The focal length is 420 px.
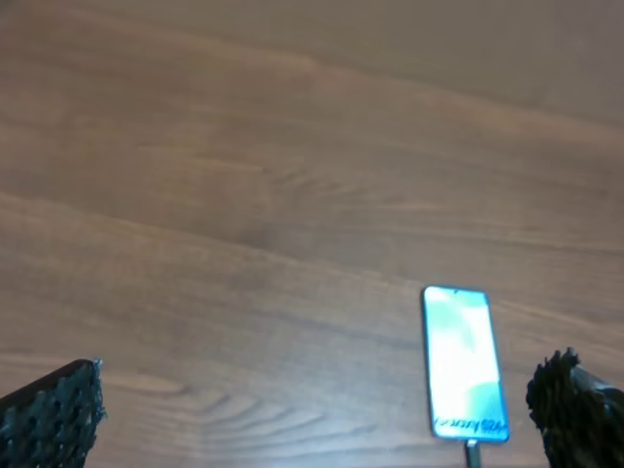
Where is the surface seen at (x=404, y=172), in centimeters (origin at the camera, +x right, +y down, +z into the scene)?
(12.7, -8.5, 58.3)

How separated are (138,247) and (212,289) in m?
0.098

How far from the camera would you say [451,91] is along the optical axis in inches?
27.26

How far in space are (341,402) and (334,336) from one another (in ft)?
0.218

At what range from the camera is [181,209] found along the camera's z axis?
50.2 centimetres

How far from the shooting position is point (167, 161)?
21.16 inches

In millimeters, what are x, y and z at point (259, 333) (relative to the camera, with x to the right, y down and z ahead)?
(-54, 103, 435)

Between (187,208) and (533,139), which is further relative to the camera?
(533,139)

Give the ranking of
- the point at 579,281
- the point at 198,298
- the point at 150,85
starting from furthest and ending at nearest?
the point at 150,85 > the point at 579,281 > the point at 198,298

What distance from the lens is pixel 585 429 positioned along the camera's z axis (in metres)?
0.075

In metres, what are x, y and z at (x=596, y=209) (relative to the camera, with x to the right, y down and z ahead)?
(0.399, -0.034, 0.594)

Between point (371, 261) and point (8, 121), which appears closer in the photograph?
point (371, 261)

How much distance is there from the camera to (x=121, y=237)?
1.550 ft

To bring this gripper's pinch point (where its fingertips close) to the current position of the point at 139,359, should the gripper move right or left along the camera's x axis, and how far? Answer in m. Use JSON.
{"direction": "left", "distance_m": 0.165}

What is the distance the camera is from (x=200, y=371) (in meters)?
0.408

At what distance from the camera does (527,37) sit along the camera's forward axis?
616mm

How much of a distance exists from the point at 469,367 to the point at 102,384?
36.4 centimetres

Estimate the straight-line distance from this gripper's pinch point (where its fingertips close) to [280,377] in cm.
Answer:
33.9

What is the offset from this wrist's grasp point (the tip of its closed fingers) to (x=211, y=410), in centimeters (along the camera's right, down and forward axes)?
(-9.2, 13.0, 29.6)

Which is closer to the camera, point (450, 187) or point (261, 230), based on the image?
point (261, 230)

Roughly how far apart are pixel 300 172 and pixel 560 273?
0.351 metres

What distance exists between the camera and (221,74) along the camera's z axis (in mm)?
640

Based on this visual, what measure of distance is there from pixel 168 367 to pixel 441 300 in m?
0.298

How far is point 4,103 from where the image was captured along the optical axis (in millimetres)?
554

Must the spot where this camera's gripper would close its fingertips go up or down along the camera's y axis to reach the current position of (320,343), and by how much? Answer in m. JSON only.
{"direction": "down", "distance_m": 0.080}

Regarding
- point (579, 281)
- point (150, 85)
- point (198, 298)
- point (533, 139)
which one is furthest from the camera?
point (533, 139)

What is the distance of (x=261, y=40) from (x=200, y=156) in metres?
0.262
